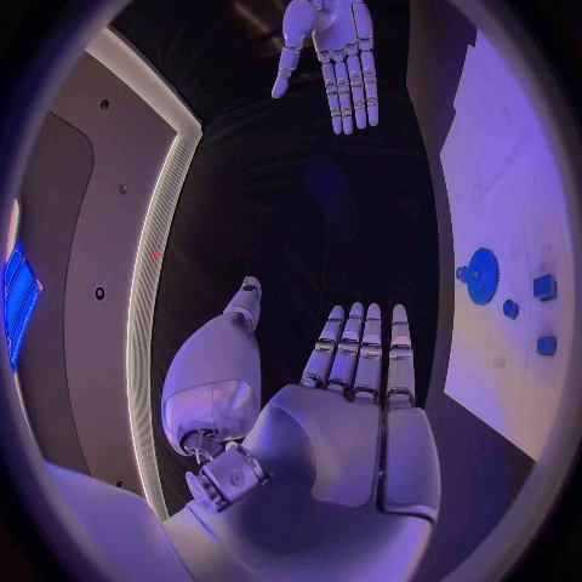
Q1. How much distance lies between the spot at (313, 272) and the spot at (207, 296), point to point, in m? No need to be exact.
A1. Close to 0.63 metres.

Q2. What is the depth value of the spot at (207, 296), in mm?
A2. 893 millimetres.

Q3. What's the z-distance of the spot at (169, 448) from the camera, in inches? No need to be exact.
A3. Close to 32 inches.

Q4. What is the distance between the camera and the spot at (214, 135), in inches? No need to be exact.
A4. That's 46 inches.

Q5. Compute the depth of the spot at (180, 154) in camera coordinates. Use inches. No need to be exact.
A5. About 46 inches.

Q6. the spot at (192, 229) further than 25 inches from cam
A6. Yes

